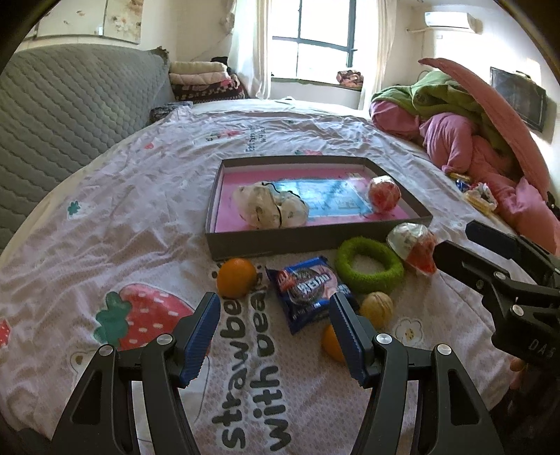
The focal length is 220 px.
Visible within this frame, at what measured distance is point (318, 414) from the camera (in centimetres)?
11.5

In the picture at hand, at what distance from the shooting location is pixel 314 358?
153 mm

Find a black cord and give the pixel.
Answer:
(280,217)

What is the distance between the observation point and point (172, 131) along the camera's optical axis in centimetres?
62.0

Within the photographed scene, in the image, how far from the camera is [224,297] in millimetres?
191

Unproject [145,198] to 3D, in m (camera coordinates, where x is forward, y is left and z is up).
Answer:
(0.311, 0.220, 0.070)

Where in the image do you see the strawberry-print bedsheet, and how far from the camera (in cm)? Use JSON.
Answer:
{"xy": [116, 224], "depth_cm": 25.9}

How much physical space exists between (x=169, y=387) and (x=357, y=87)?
333.4cm

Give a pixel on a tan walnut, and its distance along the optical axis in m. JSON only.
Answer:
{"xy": [376, 305], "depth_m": 0.163}

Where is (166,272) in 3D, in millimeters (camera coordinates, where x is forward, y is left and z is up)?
(210, 119, -34)

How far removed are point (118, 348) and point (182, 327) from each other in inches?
5.12

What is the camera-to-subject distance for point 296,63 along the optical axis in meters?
2.512

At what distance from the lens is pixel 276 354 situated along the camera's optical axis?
15.7 centimetres

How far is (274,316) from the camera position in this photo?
0.181m

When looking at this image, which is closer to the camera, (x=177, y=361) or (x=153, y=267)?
(x=177, y=361)

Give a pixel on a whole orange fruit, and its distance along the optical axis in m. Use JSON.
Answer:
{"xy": [236, 277], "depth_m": 0.185}

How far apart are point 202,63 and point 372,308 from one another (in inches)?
80.90

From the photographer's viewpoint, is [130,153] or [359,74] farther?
[359,74]

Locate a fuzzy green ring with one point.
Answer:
(369, 265)

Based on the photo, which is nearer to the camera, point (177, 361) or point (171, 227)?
point (177, 361)

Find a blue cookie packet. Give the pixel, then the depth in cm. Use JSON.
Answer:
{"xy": [308, 287], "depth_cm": 17.7}

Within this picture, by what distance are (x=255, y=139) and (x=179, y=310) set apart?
1.697ft

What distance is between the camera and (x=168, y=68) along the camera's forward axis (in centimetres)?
119.5
